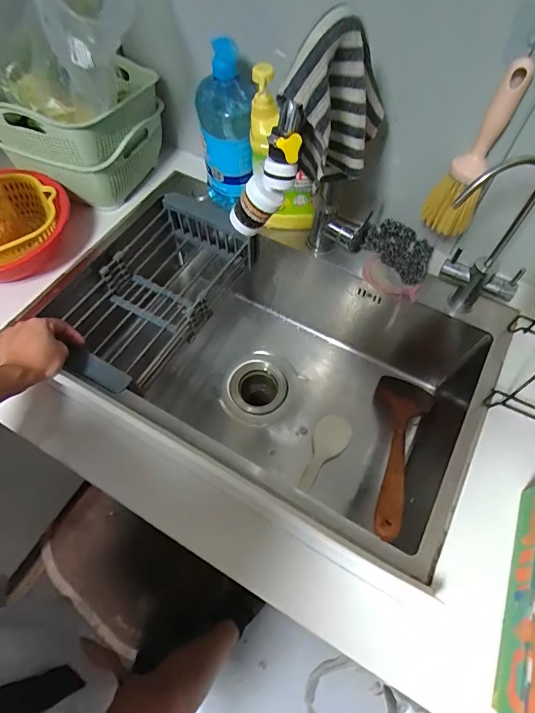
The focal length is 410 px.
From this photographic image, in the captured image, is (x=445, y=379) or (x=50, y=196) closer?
(x=50, y=196)

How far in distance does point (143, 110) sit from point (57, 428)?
1.680ft

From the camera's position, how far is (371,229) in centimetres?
68.7

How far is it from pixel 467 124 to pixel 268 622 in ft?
3.740

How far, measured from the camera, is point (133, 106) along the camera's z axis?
24.76 inches

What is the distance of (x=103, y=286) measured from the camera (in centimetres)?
70.4

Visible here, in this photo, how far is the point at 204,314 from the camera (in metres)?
0.686

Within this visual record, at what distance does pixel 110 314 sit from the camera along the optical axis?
2.413 ft

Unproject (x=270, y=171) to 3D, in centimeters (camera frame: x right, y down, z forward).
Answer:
(0.3, -18.8, 41.5)

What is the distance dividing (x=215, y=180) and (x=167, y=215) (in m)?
0.149

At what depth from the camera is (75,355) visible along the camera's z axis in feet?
1.854

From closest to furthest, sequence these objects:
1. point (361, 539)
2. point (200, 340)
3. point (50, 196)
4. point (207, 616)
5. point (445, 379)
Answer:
point (361, 539) < point (50, 196) < point (445, 379) < point (200, 340) < point (207, 616)

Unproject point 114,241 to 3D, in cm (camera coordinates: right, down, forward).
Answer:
(-26.4, -19.9, 70.1)

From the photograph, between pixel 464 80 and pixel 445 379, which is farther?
pixel 445 379

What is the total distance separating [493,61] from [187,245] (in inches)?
21.80

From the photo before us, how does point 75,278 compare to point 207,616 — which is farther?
point 207,616

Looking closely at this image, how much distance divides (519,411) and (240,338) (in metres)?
0.536

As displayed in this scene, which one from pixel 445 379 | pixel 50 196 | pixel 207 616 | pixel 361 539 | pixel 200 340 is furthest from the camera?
pixel 207 616

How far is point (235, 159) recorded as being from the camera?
0.653m

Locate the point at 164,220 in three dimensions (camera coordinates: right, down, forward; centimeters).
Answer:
(-19.9, -26.3, 78.8)

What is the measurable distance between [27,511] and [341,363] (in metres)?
0.872

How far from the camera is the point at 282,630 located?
1037mm

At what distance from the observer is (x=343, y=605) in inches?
17.47
